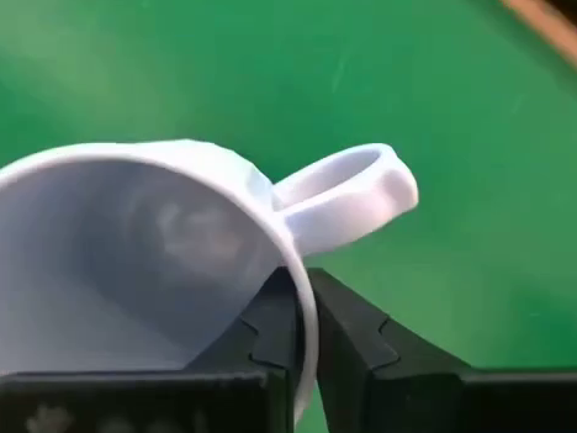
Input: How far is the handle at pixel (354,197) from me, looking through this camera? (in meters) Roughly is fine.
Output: 0.10 meters from the camera.
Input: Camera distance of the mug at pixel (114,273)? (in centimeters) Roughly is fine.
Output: The camera is 14 centimeters from the mug at pixel (114,273).
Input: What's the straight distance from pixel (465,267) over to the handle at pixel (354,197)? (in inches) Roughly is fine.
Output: Around 5 inches, point to point.
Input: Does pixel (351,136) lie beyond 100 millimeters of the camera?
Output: Yes.
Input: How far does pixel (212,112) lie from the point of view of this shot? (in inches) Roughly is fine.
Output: Maybe 8 inches.
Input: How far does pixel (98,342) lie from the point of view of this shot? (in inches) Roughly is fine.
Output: Pixel (98,342) sits about 5 inches away.
